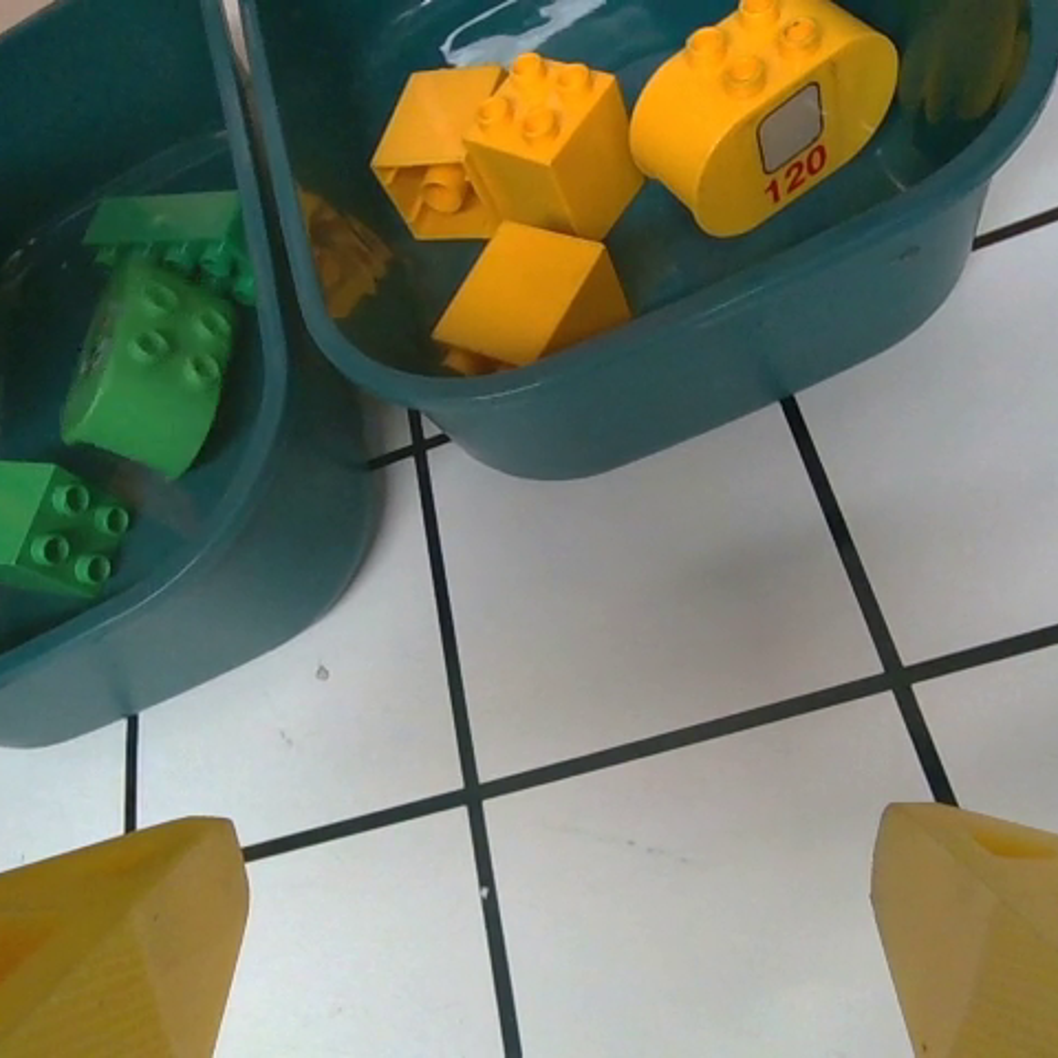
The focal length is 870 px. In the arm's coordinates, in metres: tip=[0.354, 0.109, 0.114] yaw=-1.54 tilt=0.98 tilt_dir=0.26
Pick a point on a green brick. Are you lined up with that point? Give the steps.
Green brick: at (29, 527)
Going straight down, the gripper lands at: (718, 917)
Error right in the image ≈ -0.175 m
Error up in the image ≈ 0.105 m
Image right, in the arm's axes = (cos(yaw), sin(yaw)) = (cos(-1.54), sin(-1.54)) = (0.031, -1.000)
Image up, in the arm's axes = (-sin(yaw), cos(yaw)) = (1.000, 0.031)
Move = error right × image right + error up × image up = -0.175 × (0.031, -1.000) + 0.105 × (1.000, 0.031) = (0.100, 0.178) m
Target = tip + move = (0.354, 0.109) + (0.100, 0.178) = (0.454, 0.287) m
Distance to move = √(0.100² + 0.178²) = 0.204 m
Lined up (within 0.02 m)? 0.204 ≥ 0.02, so no
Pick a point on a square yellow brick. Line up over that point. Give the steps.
Square yellow brick: at (419, 155)
Going straight down, the gripper lands at: (718, 917)
Error right in the image ≈ -0.055 m
Error up in the image ≈ 0.201 m
Image right, in the arm's axes = (cos(yaw), sin(yaw)) = (cos(-1.54), sin(-1.54)) = (0.031, -1.000)
Image up, in the arm's axes = (-sin(yaw), cos(yaw)) = (1.000, 0.031)
Move = error right × image right + error up × image up = -0.055 × (0.031, -1.000) + 0.201 × (1.000, 0.031) = (0.199, 0.061) m
Target = tip + move = (0.354, 0.109) + (0.199, 0.061) = (0.553, 0.170) m
Distance to move = √(0.199² + 0.061²) = 0.208 m
Lined up to begin with (within 0.02 m)? 0.208 ≥ 0.02, so no
